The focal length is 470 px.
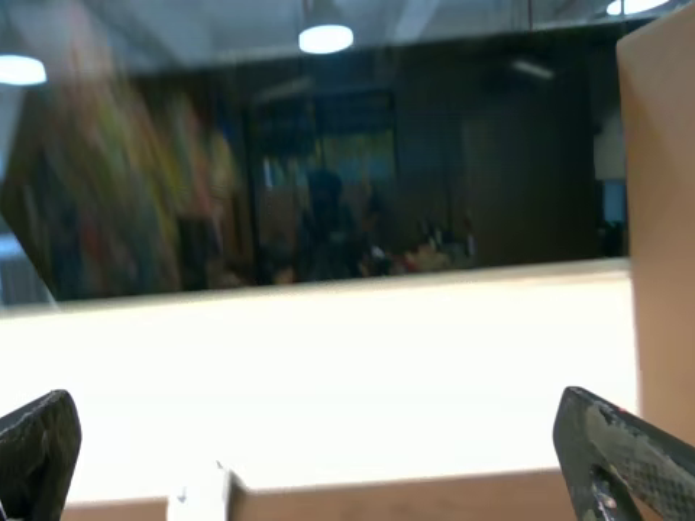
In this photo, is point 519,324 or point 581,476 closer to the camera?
point 581,476

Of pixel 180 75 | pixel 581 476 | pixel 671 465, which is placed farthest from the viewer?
pixel 180 75

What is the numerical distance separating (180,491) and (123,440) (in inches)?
5.99

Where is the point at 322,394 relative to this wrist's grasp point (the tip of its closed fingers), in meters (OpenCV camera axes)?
(-0.041, 0.214, 0.779)

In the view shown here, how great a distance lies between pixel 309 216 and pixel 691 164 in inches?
24.60

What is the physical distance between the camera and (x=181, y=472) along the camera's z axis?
88.0cm

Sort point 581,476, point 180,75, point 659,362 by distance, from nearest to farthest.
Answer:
point 581,476
point 659,362
point 180,75

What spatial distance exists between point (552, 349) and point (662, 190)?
1.045 feet

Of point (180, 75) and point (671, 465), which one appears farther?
point (180, 75)

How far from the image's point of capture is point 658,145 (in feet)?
2.498

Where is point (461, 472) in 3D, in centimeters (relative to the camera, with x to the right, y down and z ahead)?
(21.2, 40.0, 90.2)

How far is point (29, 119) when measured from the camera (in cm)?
88.1

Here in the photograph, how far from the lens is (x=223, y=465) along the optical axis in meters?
0.823

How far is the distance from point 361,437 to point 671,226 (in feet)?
2.047

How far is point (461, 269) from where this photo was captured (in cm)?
95.8

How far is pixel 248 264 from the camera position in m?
0.941

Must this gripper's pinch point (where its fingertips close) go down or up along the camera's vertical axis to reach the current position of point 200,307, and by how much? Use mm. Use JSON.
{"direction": "down", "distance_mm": 52}

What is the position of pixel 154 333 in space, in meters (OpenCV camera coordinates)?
(-0.360, 0.136, 0.849)

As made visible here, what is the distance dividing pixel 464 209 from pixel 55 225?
82.4cm

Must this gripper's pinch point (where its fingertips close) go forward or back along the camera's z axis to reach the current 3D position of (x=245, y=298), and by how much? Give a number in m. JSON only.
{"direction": "forward", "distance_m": 0.757}

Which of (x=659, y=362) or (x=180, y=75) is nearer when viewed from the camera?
(x=659, y=362)

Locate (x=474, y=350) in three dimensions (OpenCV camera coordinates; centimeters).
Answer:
(22.9, 16.5, 87.8)

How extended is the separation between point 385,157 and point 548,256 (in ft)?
1.229

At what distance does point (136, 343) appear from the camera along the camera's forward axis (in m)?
0.851

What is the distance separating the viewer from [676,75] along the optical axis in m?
0.714

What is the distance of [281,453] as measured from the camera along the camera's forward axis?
0.882 meters

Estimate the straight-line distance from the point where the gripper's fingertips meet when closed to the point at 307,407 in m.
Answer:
0.819
